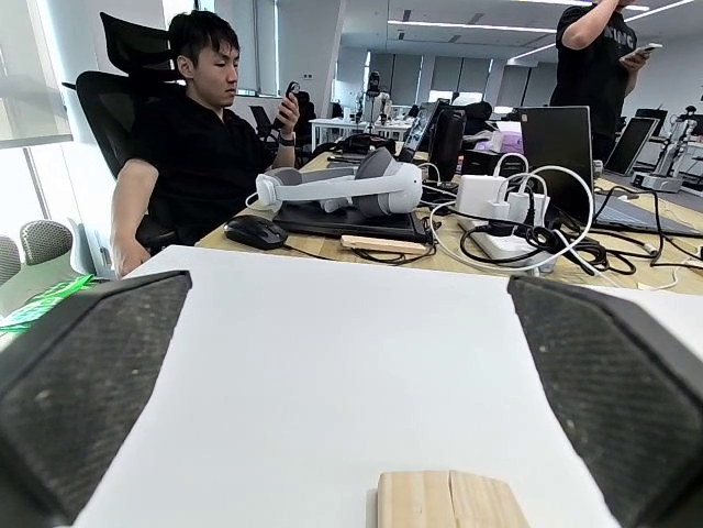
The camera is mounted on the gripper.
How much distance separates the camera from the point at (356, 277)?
0.425 metres
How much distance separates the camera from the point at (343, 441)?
0.222 metres
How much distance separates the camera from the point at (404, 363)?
0.290 metres
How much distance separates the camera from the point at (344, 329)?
0.329 metres
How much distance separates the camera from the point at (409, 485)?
0.168 metres
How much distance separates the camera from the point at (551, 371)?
0.073 metres
